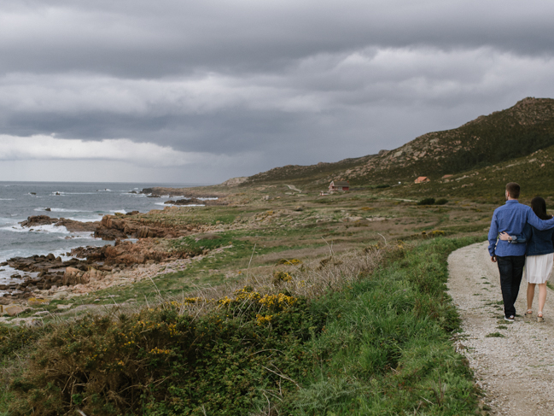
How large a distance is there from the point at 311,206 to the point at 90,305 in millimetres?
40436

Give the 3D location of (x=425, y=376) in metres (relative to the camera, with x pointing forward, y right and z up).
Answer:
(4.97, 1.76, -2.00)

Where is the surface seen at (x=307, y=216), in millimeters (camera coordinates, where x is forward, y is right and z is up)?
(41420, 3005, -890)

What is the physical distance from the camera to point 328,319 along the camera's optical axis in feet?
25.2

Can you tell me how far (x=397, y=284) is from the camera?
345 inches

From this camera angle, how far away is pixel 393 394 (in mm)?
4638

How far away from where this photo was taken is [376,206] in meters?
50.0

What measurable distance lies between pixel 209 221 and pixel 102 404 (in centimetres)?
4511

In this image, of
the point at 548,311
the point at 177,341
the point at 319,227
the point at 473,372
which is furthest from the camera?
the point at 319,227

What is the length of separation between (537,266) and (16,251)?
41.1 metres

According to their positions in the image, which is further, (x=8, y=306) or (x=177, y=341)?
(x=8, y=306)

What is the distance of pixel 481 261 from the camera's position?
1438 cm

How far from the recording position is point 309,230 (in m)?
34.3

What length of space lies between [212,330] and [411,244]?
44.7 ft

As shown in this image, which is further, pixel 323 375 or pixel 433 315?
pixel 433 315

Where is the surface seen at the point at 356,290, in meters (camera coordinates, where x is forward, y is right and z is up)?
(8.99, 1.69, -1.78)

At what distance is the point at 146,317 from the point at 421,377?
13.1 ft

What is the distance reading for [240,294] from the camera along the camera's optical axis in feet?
26.7

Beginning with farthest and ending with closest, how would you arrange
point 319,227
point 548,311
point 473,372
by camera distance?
point 319,227 → point 548,311 → point 473,372

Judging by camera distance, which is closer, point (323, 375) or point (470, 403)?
point (470, 403)

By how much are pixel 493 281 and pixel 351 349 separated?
655 centimetres

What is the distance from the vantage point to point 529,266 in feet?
24.4

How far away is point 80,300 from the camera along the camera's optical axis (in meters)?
17.8
